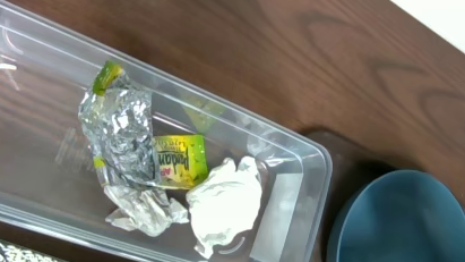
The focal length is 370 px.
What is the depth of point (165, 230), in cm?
35.7
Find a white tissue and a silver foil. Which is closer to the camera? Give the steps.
White tissue: at (223, 200), depth ~ 35.2 cm
Silver foil: at (114, 112), depth ~ 27.3 cm
Compare the depths: 27.3 < 35.2
Closer: silver foil
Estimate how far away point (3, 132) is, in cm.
31.6
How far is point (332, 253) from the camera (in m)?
0.39
